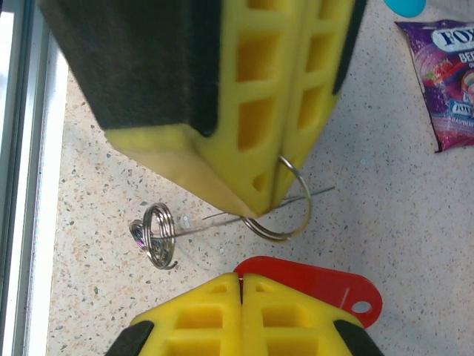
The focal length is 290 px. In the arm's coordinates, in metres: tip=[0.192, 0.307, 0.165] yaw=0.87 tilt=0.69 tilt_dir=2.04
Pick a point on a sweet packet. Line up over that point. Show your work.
Sweet packet: pixel (441, 44)
Where the gripper would land: (183, 254)
Offset right in the image: about 0.282 m
Offset up in the image: about 0.226 m
Image right, in the arm's axes = (cos(yaw), sin(yaw)) = (cos(0.87), sin(0.87)) = (0.645, 0.764)
Image up, in the arm's axes = (-sin(yaw), cos(yaw)) = (-0.764, 0.645)
Move = offset right * image right + offset up * image up = 0.282 * (0.645, 0.764) + 0.226 * (-0.764, 0.645) = (0.009, 0.361) m
New position = tip + move = (0.192, 0.307) + (0.009, 0.361) = (0.201, 0.668) m
Length of the move = sqrt(0.009^2 + 0.361^2) = 0.361 m
Already lined up (within 0.02 m)? 0.361 >= 0.02, so no
